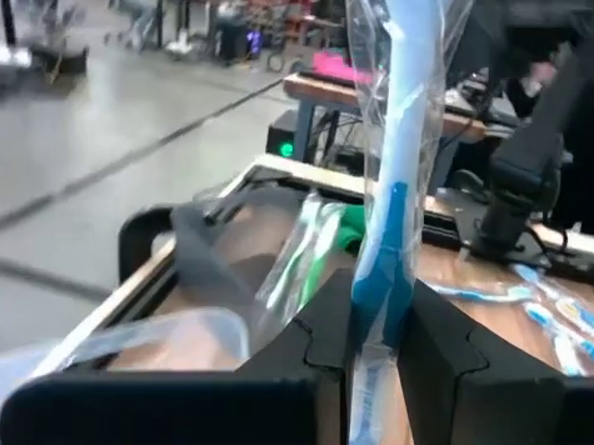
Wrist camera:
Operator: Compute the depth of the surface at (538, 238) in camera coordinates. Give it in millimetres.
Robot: 534
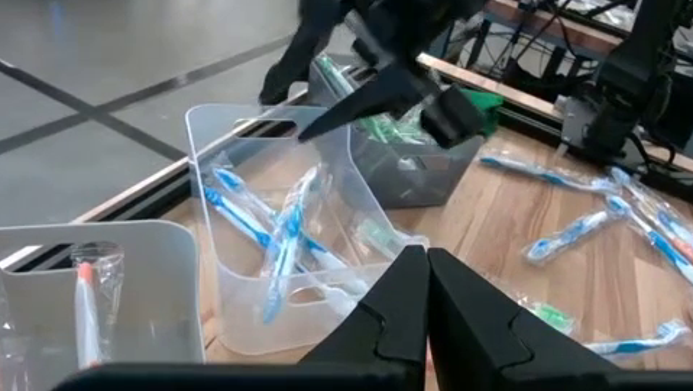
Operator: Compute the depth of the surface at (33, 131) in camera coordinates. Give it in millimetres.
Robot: 1838
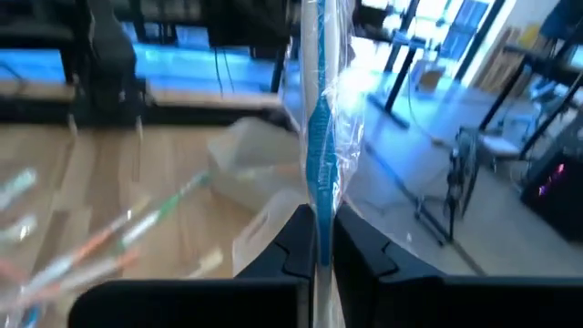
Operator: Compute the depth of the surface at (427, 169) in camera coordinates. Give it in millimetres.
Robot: 2475
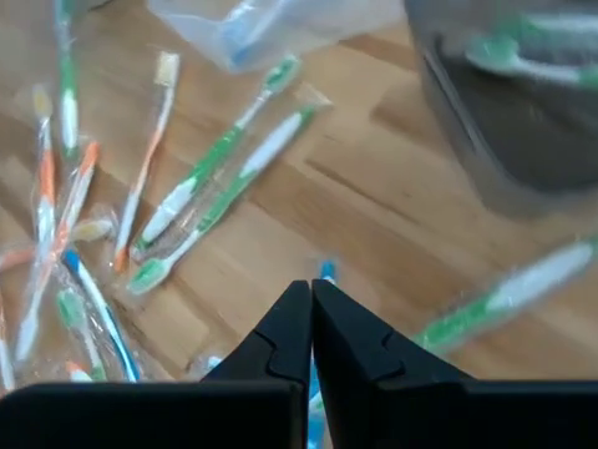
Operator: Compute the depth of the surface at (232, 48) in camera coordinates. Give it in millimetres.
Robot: 288
